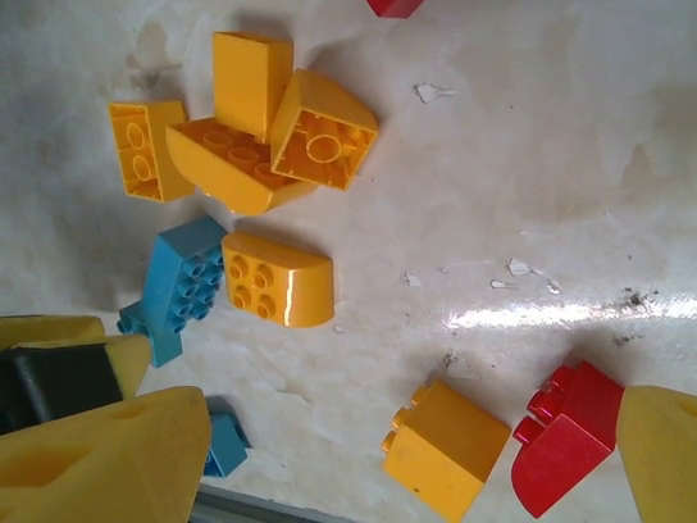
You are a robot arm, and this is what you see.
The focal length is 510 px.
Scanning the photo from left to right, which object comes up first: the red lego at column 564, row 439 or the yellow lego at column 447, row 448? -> the yellow lego
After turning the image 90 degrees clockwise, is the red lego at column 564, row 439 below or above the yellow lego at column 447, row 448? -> below
